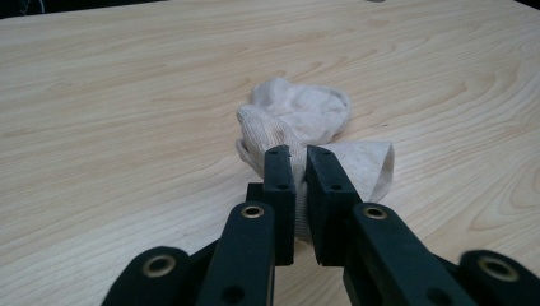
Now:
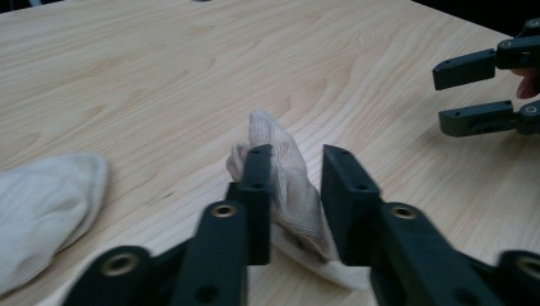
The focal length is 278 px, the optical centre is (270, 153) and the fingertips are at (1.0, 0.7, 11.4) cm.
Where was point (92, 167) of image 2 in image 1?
[338, 96]
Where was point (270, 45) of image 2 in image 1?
[439, 42]
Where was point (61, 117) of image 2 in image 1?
[296, 64]
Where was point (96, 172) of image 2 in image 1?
[342, 99]
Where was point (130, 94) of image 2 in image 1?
[338, 58]
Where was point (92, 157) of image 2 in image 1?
[334, 90]
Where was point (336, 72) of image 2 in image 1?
[503, 71]
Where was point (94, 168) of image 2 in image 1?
[340, 97]
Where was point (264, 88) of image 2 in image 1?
[441, 72]
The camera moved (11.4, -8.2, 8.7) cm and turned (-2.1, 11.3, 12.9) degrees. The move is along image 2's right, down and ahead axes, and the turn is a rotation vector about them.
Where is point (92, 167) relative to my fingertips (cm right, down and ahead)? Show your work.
Match in image 1: (338, 96)
Lens distortion: small
With the camera's turn undone = (338, 96) rotated by (2.1, -11.3, -12.9) degrees = (267, 79)
Shift in x = 267 - 92 = 175 px
Pixels from centre = 267 - 270 = -3 px
Depth = (focal length * move right - pixels from centre * move ahead) / shift = (278 * 11.4 - (-3) * 8.7) / 175 = (3169.2 - (-26.1)) / 175 = 3195.3 / 175 = 18.3 cm
Right of the camera ~ -11.9 cm
Down from the camera ~ 1.0 cm
Offset = (right, down, depth) - fingertips = (-11.9, 1.0, 18.3) - (1.0, 0.7, 11.4) = (-12.9, 0.3, 6.9) cm
If I closed now, would that point be between the fingertips? no
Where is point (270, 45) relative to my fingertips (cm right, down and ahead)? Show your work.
Match in image 1: (439, 42)
Lens distortion: small
With the camera's turn undone = (439, 42) rotated by (2.1, -11.3, -12.9) degrees = (347, 13)
Shift in x = 347 - 270 = 77 px
Pixels from centre = 347 - 270 = 77 px
Depth = (focal length * move right - pixels from centre * move ahead) / shift = (278 * 11.4 - 77 * 8.7) / 77 = (3169.2 - 669.9) / 77 = 2499.3 / 77 = 32.5 cm
Right of the camera = (x - centre x) * depth / focal length = (270 - 270) * 32.5 / 278 = 0.0 cm
Down from the camera = (y - centre y) * depth / focal length = (45 - 153) * 32.5 / 278 = -12.6 cm
Offset = (right, down, depth) - fingertips = (0.0, -12.6, 32.5) - (1.0, 0.7, 11.4) = (-1.0, -13.3, 21.1) cm
If I closed now, would that point be between the fingertips? no
